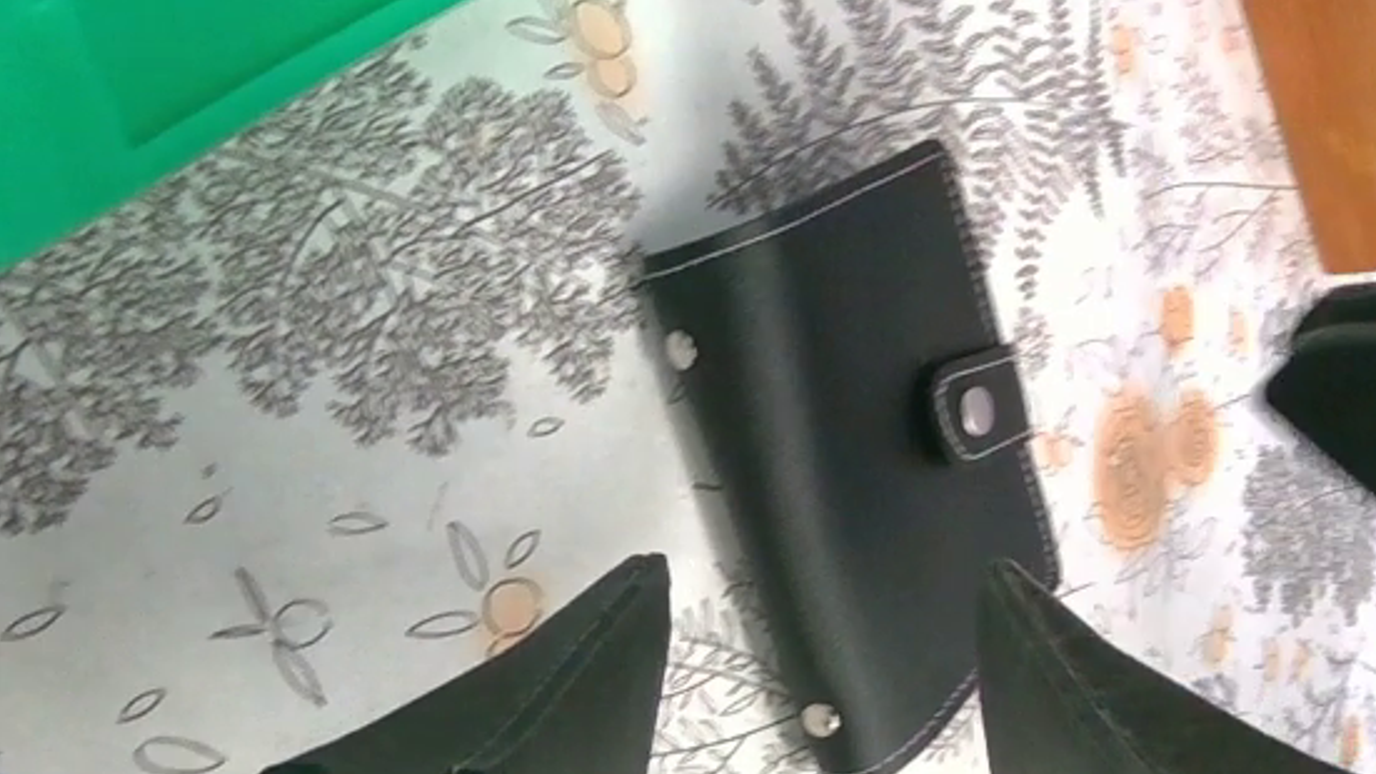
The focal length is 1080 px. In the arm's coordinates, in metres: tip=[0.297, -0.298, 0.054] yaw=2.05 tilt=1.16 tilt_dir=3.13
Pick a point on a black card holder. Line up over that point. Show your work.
Black card holder: pixel (845, 363)
Spot straight below the gripper: (622, 565)
Error right in the picture ≈ 0.035 m
Error up in the picture ≈ 0.036 m
Picture right, in the arm's axes = (cos(yaw), sin(yaw)) = (cos(2.05), sin(2.05)) = (-0.461, 0.887)
Picture up, in the arm's axes = (-sin(yaw), cos(yaw)) = (-0.887, -0.461)
Move = error right * picture right + error up * picture up = 0.035 * (-0.461, 0.887) + 0.036 * (-0.887, -0.461) = (-0.048, 0.014) m
Target = tip + move = (0.297, -0.298) + (-0.048, 0.014) = (0.249, -0.284) m
Distance to move = sqrt((-0.048)^2 + 0.014^2) = 0.050 m
Already lined up (within 0.02 m)? 0.050 >= 0.02, so no
